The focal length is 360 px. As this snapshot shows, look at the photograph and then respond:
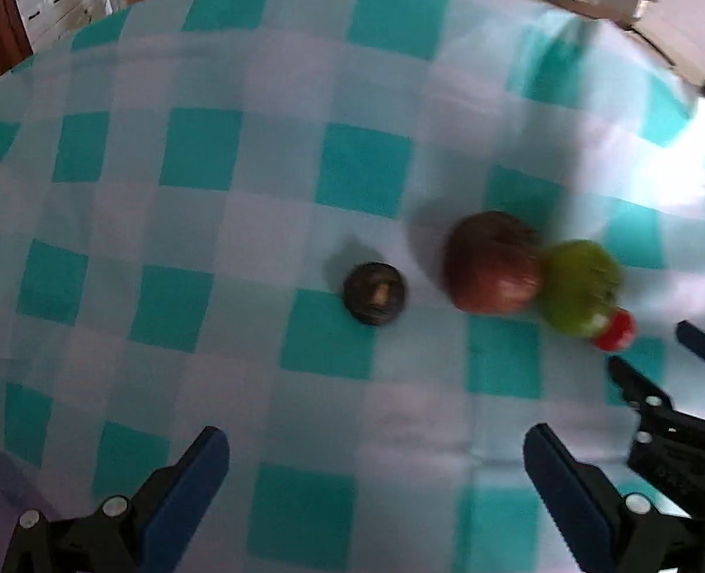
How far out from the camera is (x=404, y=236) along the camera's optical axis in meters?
0.23

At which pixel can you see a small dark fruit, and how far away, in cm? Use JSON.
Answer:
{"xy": [375, 293], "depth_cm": 20.3}

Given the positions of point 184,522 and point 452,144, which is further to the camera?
point 452,144

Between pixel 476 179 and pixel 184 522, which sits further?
pixel 476 179

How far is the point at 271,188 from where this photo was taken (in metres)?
0.22

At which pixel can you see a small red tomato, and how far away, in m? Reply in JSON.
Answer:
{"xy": [614, 331], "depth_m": 0.193}

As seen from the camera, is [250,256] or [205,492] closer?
[205,492]

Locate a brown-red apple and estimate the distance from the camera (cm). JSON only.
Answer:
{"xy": [492, 271], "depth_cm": 18.2}

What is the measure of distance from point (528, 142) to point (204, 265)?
0.23 metres

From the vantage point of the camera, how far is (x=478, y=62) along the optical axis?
0.615ft

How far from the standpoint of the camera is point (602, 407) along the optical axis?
0.19 m

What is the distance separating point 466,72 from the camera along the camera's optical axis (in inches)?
7.50

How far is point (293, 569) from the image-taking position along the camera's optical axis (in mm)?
142

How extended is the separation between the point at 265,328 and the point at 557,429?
0.19 meters

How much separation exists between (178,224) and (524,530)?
28.5cm

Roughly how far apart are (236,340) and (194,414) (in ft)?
0.17

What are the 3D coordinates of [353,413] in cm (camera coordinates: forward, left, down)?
(18.8, 0.0, 6.9)

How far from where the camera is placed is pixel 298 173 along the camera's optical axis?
0.21 m

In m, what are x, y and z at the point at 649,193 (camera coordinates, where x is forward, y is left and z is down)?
(0.205, -0.228, -0.082)

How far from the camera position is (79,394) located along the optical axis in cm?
18.2

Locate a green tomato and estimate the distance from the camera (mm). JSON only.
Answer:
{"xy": [581, 288], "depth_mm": 178}
